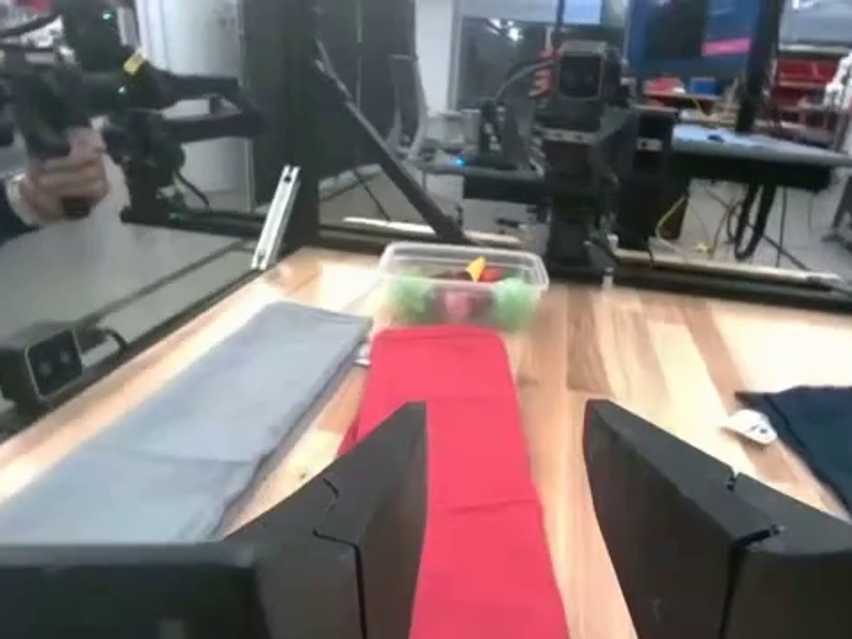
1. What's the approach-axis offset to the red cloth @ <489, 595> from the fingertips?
Approx. 11.9cm.
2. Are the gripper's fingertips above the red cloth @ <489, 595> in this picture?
Yes.
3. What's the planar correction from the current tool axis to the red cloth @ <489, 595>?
0.7cm right, then 16.7cm down.
